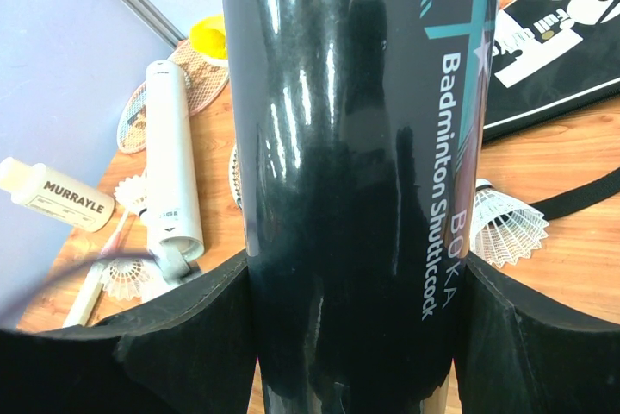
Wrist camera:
Q1. Which arrow key, right or left, moves a cursor on this image from the shuttlecock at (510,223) toward the white tube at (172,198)?
A) right B) left
A1. B

Q2. If someone said the camera shows the shuttlecock on the gripper's right, would you disagree or agree?
A) disagree B) agree
A2. B

Q3. To put the white tube dead centre, is aiming the camera a bit more to the left the correct fix?
A) yes B) no
A3. A

Q4. With only the camera's flash lighting them and equally reflective surfaces, which should I tell someone will look brighter, the white tube or the shuttlecock?
A) the shuttlecock B) the white tube
A4. A

